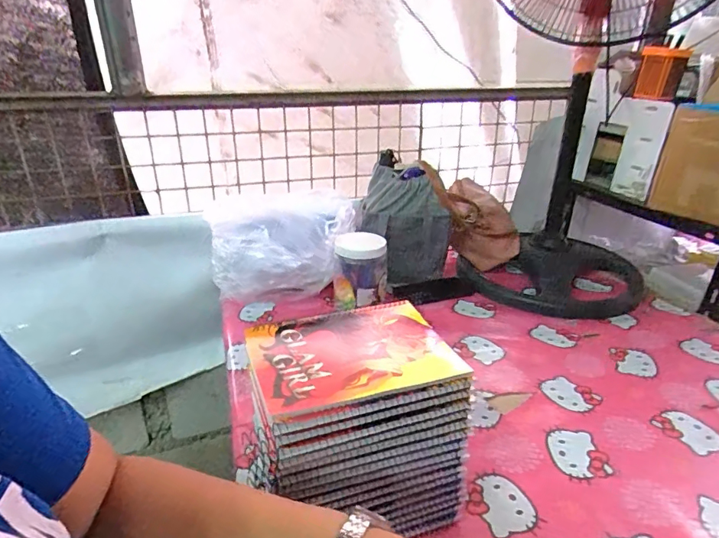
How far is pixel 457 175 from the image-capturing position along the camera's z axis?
4.058ft

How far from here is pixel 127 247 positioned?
3.214ft

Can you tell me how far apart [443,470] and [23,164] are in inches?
37.12

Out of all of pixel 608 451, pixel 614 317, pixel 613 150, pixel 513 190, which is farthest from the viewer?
pixel 513 190

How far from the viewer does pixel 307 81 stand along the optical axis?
3.842ft

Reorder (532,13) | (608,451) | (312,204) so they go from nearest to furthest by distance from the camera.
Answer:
(608,451) → (532,13) → (312,204)

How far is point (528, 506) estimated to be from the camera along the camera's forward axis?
1.741 feet

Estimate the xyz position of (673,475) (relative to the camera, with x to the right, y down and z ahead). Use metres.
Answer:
(0.386, 0.254, 0.569)

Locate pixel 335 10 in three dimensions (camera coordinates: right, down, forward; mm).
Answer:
(-64, -690, 1233)

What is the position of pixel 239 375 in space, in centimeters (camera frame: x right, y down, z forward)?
(-19.3, 17.2, 74.4)

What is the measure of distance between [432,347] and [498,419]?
247 millimetres

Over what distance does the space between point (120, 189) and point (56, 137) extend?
14.3 centimetres

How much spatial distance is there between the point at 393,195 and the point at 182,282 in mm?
496

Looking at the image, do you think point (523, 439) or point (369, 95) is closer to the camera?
point (523, 439)

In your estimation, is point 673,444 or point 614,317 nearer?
point 673,444

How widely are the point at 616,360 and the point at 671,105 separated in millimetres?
562

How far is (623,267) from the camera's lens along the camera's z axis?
1083 millimetres

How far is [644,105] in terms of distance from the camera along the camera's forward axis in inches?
39.85

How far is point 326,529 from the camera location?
310 millimetres

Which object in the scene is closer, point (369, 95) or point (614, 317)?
point (614, 317)

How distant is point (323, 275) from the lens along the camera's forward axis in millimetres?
911

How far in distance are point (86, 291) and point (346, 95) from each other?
705mm

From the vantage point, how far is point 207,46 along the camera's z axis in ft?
3.644
